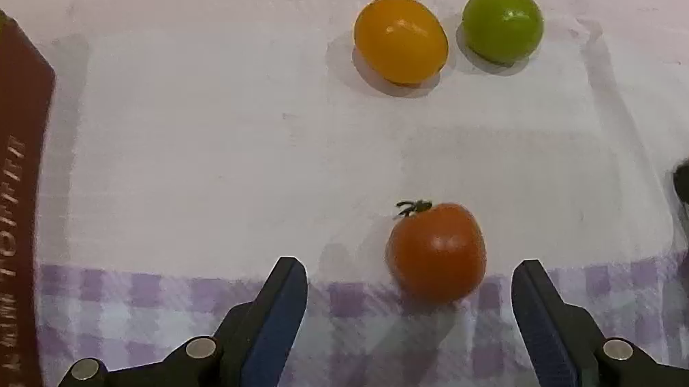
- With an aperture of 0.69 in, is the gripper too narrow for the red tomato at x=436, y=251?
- Yes.
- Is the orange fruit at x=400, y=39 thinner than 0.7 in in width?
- No.
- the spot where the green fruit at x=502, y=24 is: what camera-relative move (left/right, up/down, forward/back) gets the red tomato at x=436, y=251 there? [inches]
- 1.2 in right / 3.2 in up / 1.7 in forward.
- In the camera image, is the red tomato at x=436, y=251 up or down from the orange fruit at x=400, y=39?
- Down.
